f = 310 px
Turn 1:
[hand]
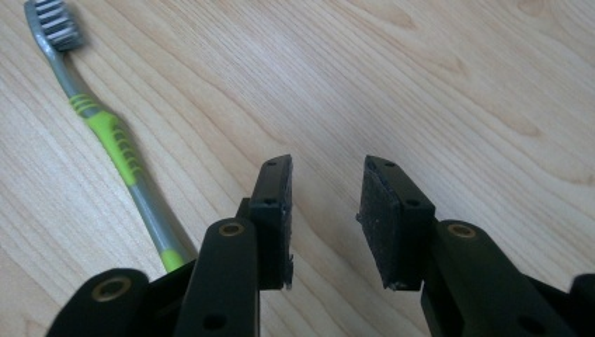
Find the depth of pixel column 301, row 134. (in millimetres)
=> It's about 146 mm away.
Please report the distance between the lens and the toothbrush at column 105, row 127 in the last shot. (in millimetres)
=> Approximately 131 mm.
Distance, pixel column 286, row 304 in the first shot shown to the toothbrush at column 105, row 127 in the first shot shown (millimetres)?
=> 109 mm or so.
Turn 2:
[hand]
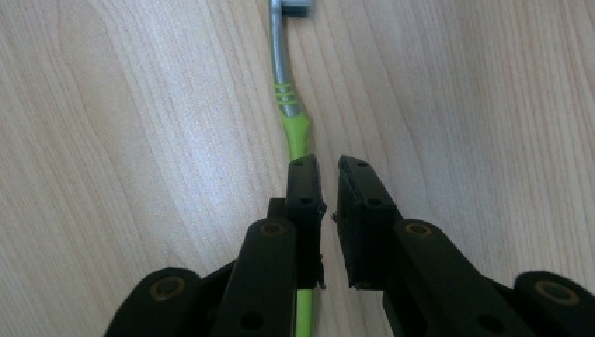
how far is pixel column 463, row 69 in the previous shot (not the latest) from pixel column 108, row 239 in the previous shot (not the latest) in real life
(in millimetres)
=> I get 190 mm.
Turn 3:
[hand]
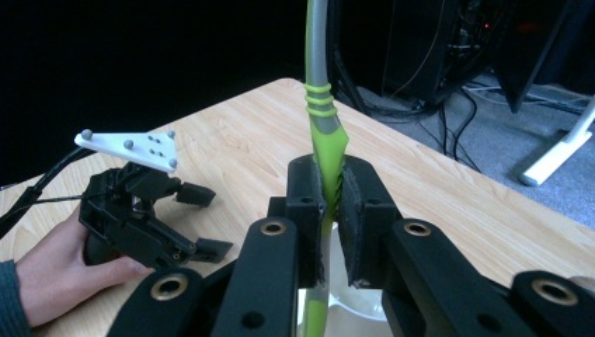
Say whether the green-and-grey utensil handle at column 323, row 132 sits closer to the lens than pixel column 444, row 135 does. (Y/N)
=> Y.
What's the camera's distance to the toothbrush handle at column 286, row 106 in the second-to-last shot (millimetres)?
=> Around 126 mm.
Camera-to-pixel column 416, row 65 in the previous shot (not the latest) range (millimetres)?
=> It's about 133 mm away.
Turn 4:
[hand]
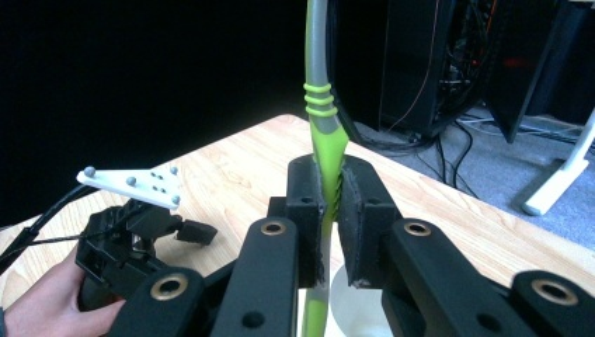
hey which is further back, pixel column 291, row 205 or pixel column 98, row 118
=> Pixel column 98, row 118 is the farther one.
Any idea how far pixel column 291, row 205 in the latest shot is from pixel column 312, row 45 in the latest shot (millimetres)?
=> Straight line: 47 mm.
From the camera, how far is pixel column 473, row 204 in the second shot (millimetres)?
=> Pixel column 473, row 204 in the second shot sits about 146 mm away.
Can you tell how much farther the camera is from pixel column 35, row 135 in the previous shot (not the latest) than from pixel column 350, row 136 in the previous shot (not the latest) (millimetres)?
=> Close to 295 mm.
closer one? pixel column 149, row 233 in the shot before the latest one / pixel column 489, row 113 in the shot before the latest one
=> Closer: pixel column 149, row 233 in the shot before the latest one
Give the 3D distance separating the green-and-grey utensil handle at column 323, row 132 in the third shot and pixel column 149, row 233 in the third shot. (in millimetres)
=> Just about 217 mm.
